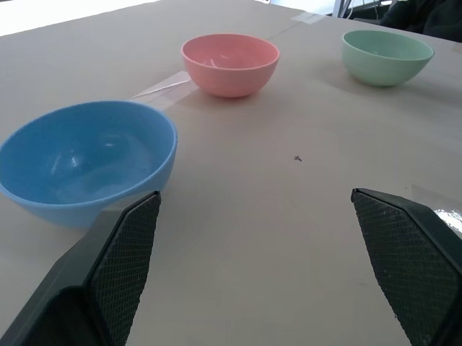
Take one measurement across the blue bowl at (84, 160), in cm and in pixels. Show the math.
Physical size ≈ 12.6 cm
Edges: (11, 198), (167, 119)
Apparent size = √((167 - 11)² + (198 - 119)²) = 175 px
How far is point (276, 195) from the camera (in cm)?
26.5
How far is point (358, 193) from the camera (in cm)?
10.0
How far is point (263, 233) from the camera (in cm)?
23.3
